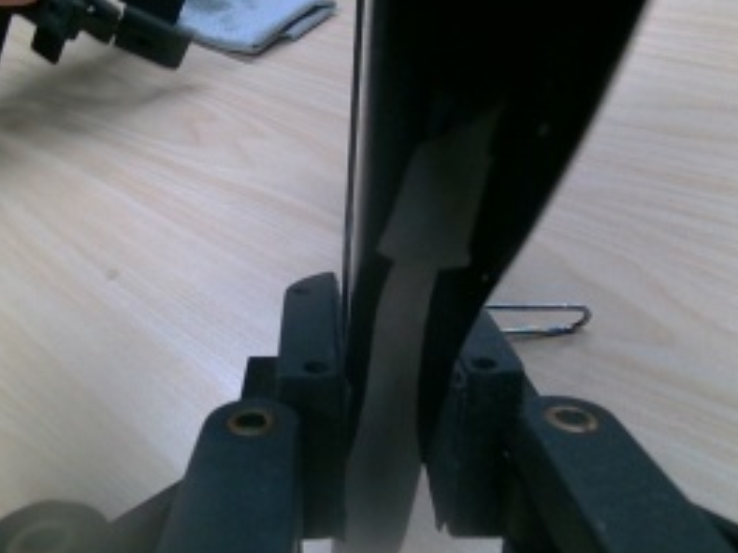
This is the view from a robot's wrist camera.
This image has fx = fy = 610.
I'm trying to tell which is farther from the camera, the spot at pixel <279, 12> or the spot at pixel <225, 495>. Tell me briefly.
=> the spot at pixel <279, 12>
